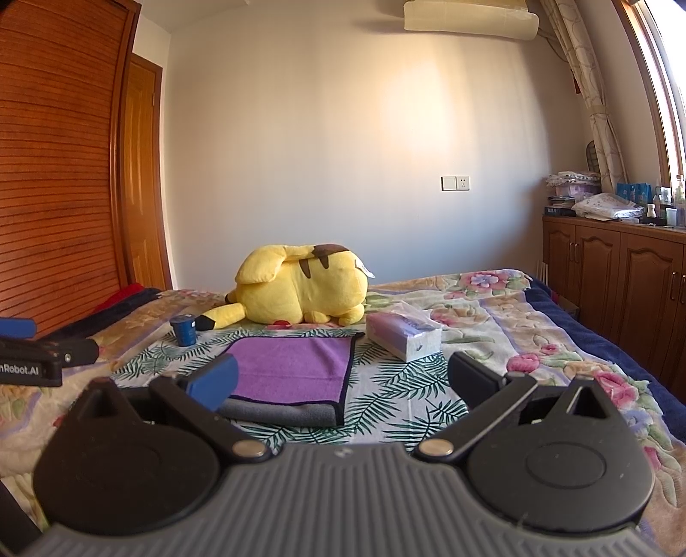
measured depth of the surface at (609, 292)	1.0 meters.
depth of the surface at (455, 218)	1.8 meters.
larger camera distance the surface at (602, 218) or the surface at (227, 73)	The surface at (227, 73).
the surface at (464, 95) depth	1.6 meters.
the surface at (609, 292) distance from the surface at (290, 283)	1.3 meters.
the surface at (552, 57) z distance from camera	1.4 meters.
the surface at (290, 283) depth value	0.9 meters.
direct distance the surface at (552, 57)–the surface at (464, 95)	0.8 meters.
